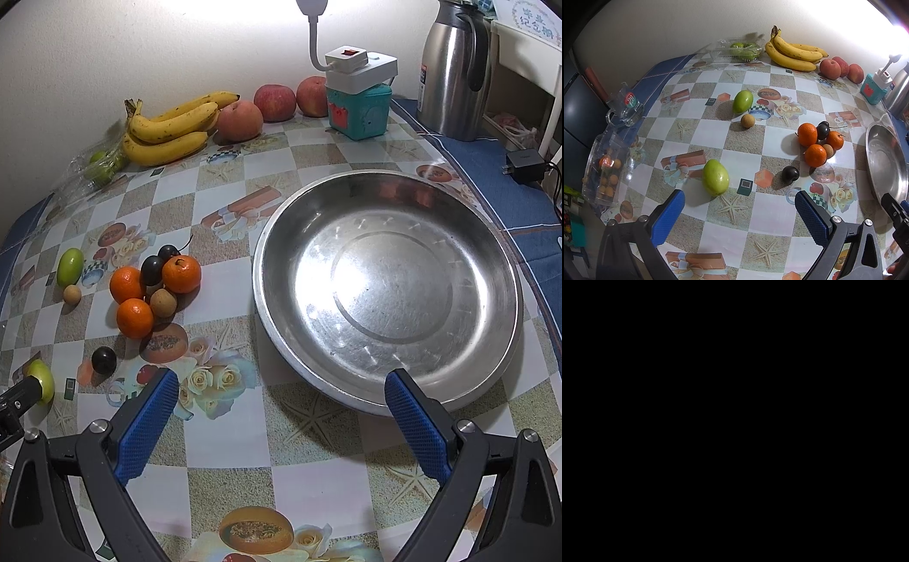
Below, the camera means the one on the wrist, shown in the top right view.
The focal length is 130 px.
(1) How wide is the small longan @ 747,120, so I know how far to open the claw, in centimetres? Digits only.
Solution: 2.5
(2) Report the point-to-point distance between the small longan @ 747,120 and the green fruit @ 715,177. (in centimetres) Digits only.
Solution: 11.2
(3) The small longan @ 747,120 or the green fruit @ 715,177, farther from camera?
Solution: small longan
